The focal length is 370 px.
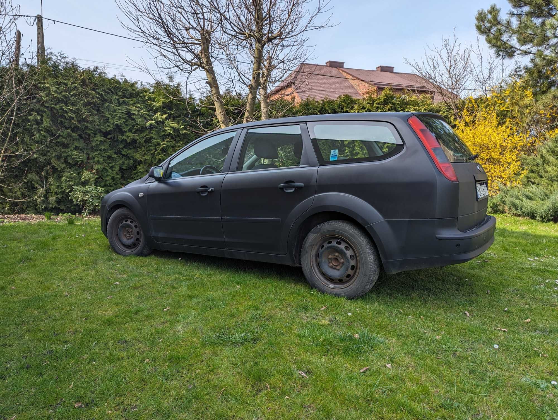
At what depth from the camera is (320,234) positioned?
3471mm

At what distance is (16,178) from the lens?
8.40 m

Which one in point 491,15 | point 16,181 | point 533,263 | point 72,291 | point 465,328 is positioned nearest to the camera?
point 465,328

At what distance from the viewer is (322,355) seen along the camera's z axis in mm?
2451

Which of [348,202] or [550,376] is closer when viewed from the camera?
[550,376]

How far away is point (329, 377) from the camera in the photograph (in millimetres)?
2209

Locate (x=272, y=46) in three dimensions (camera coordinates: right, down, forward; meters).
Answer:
(-0.14, -3.41, 7.63)

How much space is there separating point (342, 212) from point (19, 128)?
27.3ft

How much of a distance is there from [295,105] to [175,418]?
10005 millimetres

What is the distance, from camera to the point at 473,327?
2.83m

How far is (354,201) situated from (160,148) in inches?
293

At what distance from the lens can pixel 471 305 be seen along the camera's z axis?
3.32 m

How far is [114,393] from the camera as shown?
2.09m

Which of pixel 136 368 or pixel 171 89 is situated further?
pixel 171 89

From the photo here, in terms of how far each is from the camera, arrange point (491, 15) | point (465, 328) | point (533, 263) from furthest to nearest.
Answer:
point (491, 15) > point (533, 263) > point (465, 328)

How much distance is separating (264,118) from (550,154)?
23.2ft

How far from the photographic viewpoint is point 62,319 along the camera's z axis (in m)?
3.05

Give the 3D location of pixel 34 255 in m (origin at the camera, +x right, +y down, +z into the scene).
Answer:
(-3.31, 0.61, 4.95)

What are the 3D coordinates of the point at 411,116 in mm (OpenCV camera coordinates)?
(1174, -822, 3236)

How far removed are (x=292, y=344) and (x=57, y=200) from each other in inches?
322

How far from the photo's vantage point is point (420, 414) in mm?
1896

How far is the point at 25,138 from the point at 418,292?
8.81m

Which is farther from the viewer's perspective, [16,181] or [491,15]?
[491,15]
